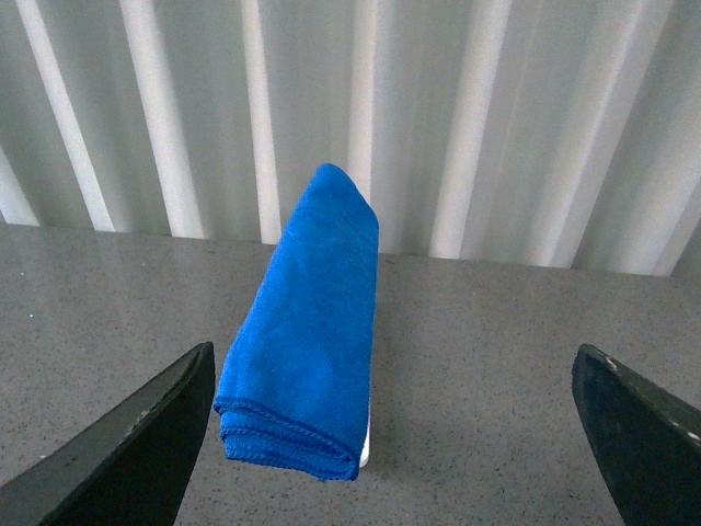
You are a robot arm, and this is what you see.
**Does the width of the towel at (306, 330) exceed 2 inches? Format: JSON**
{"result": true}

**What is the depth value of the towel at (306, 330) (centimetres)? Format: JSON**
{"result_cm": 31.2}

